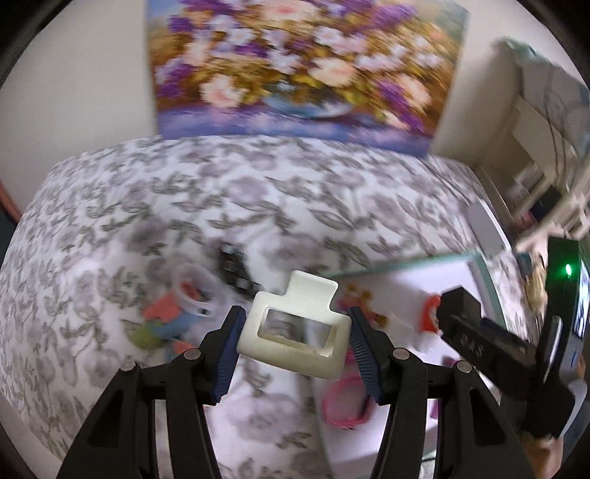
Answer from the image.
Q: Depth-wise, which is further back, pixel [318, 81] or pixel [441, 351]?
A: Pixel [318, 81].
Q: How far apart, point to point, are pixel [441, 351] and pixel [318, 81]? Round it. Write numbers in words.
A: Forty-six centimetres.
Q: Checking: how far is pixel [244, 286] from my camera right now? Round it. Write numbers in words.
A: Twenty-two centimetres.
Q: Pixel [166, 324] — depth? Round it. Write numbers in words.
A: Twenty-one centimetres.
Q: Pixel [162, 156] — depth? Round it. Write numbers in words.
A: Thirty-six centimetres.
